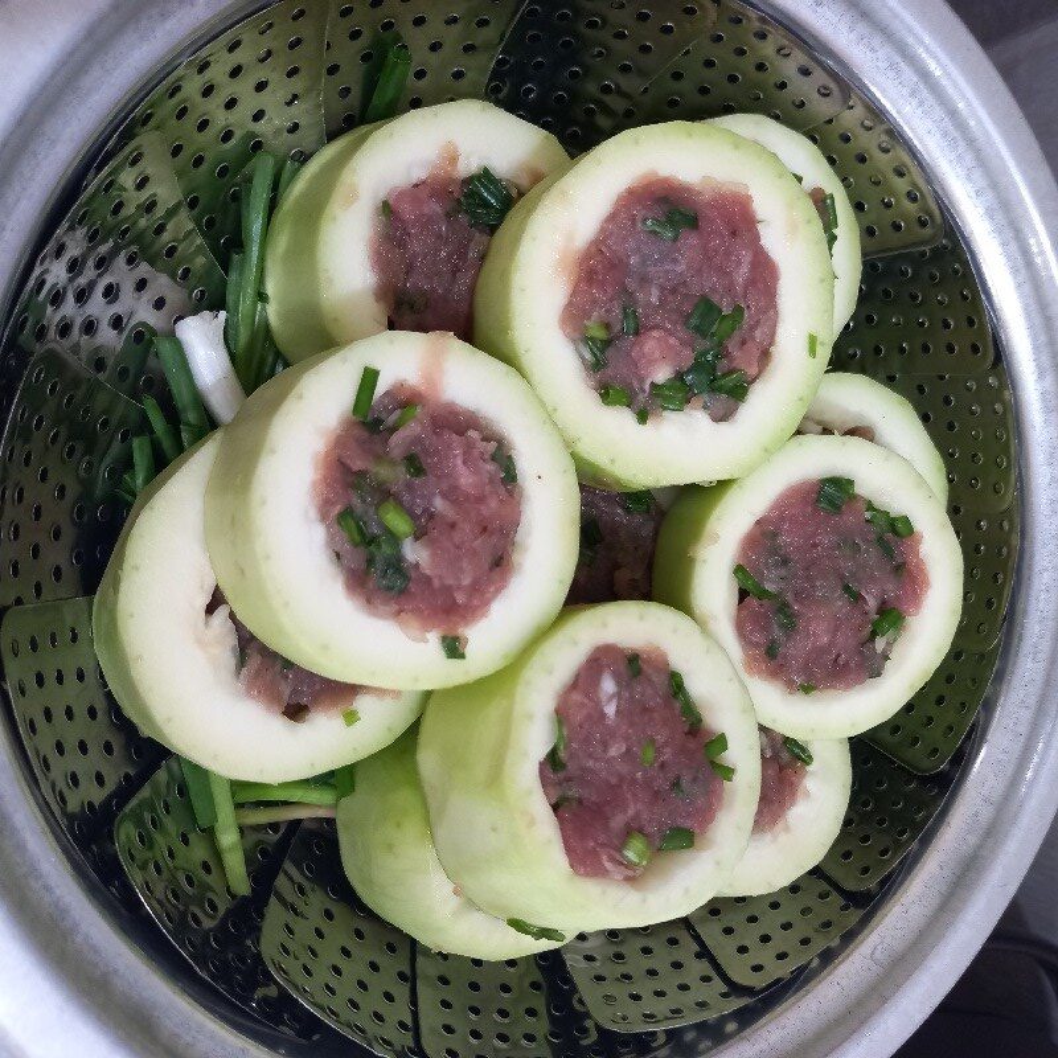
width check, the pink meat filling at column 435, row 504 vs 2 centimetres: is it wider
Yes.
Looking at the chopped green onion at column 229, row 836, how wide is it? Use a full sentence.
The chopped green onion at column 229, row 836 measures 0.6 centimetres across.
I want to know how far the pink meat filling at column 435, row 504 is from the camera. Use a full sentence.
The distance from the camera to the pink meat filling at column 435, row 504 is 33.0 centimetres.
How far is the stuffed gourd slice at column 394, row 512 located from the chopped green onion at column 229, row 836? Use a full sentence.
The segment joining the stuffed gourd slice at column 394, row 512 and the chopped green onion at column 229, row 836 has a length of 9.3 centimetres.
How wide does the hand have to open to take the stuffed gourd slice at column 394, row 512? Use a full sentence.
The stuffed gourd slice at column 394, row 512 measures 6.8 centimetres across.
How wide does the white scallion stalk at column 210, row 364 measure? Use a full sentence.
The white scallion stalk at column 210, row 364 is roughly 0.9 centimetres across.
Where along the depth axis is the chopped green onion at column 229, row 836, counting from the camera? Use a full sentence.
The chopped green onion at column 229, row 836 has a depth from the camera of 37.0 centimetres.
